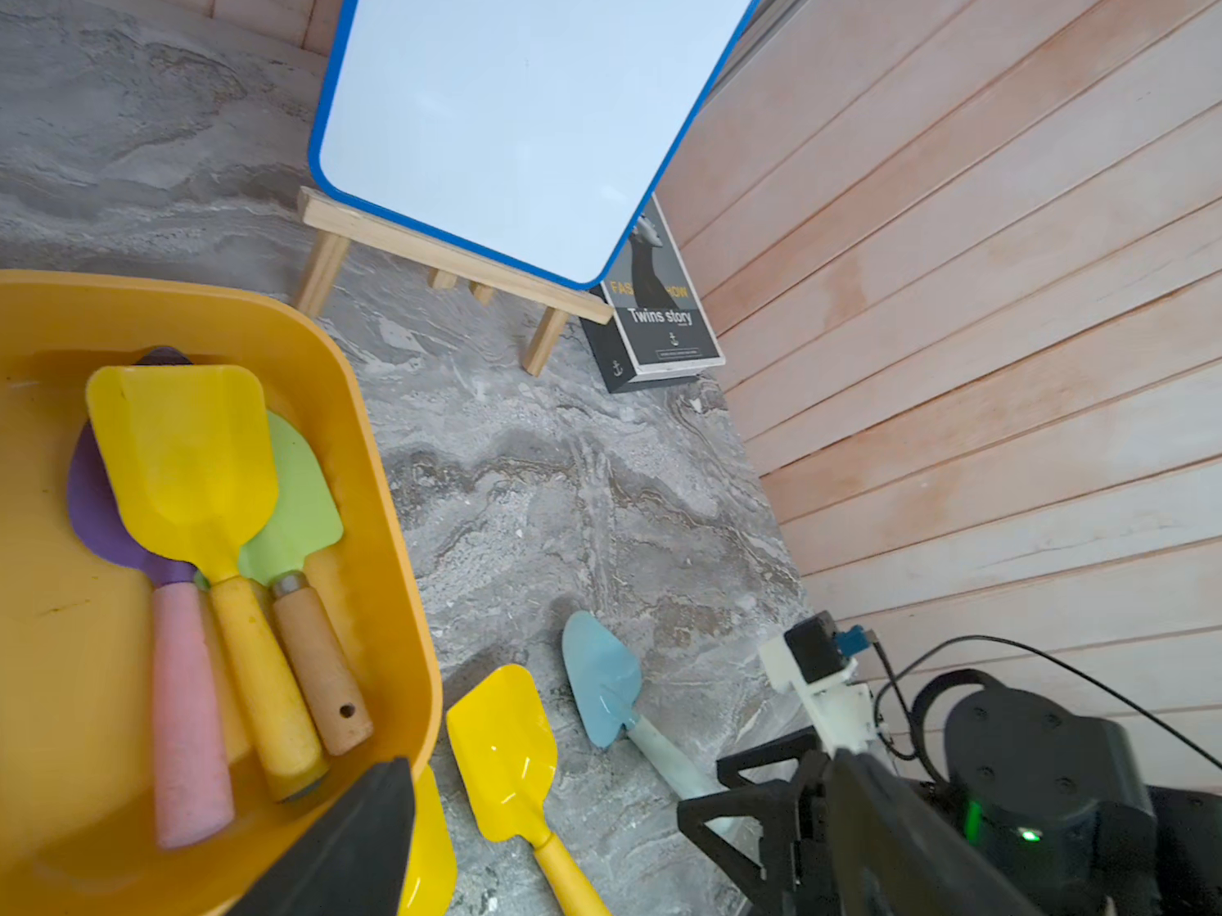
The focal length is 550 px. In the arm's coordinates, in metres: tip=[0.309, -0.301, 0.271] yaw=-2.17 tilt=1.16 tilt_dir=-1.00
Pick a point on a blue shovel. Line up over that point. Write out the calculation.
Blue shovel: pixel (599, 663)
Going straight down, the gripper lands at: (270, 800)
Error right in the picture ≈ 0.197 m
Error up in the picture ≈ 0.085 m
Picture right, in the arm's axes = (cos(yaw), sin(yaw)) = (cos(-2.17), sin(-2.17)) = (-0.564, -0.826)
Picture up, in the arm's axes = (-sin(yaw), cos(yaw)) = (0.826, -0.564)
Move = error right · picture right + error up · picture up = 0.197 · (-0.564, -0.826) + 0.085 · (0.826, -0.564) = (-0.041, -0.211) m
New position = tip + move = (0.309, -0.301) + (-0.041, -0.211) = (0.268, -0.512) m
Length of the move = √((-0.041)² + (-0.211)²) = 0.215 m
Lined up already (within 0.02 m)? 0.215 ≥ 0.02, so no
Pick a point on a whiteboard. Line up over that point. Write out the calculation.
Whiteboard: pixel (517, 83)
Going straight down, the gripper lands at: (270, 800)
Error right in the picture ≈ -0.006 m (measured parallel to the ground, though from here the point appears right of the landing spot)
Error up in the picture ≈ 0.323 m
Picture right, in the arm's axes = (cos(yaw), sin(yaw)) = (cos(-2.17), sin(-2.17)) = (-0.564, -0.826)
Picture up, in the arm's axes = (-sin(yaw), cos(yaw)) = (0.826, -0.564)
Move = error right · picture right + error up · picture up = -0.006 · (-0.564, -0.826) + 0.323 · (0.826, -0.564) = (0.270, -0.177) m
New position = tip + move = (0.309, -0.301) + (0.270, -0.177) = (0.579, -0.478) m
Length of the move = √(0.270² + (-0.177)²) = 0.323 m
Lined up already (within 0.02 m)? 0.323 ≥ 0.02, so no
